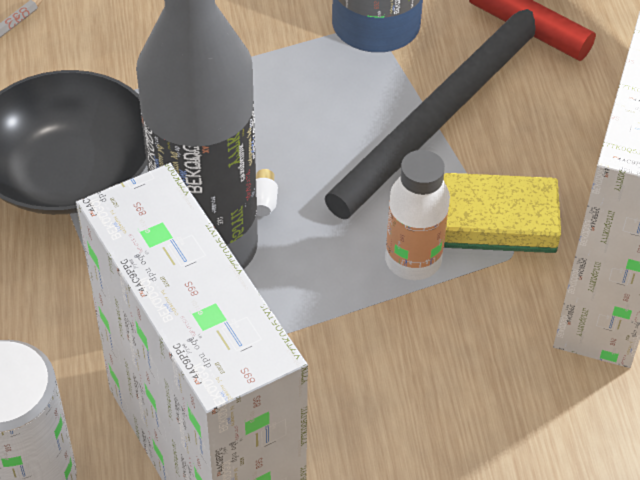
Does the plug at x=266, y=192 fall at a range of less than 2100 mm from the camera?
yep
Which is the more distant of the spot at x=176, y=339 and the hammer at x=458, y=93?
the hammer at x=458, y=93
How much distance separates the camera from the bottle at x=417, y=217?
around 1043 mm
Tell me the distance between the camera and the sponge at x=503, y=213.
around 1110 mm
700 mm — is the spot at x=487, y=74 closer than that to the camera?
nope
What's the distance from my viewpoint to the spot at x=268, y=139?
around 1185 mm
Which has the larger depth value, the spot at x=113, y=211 or the spot at x=106, y=179?
the spot at x=106, y=179
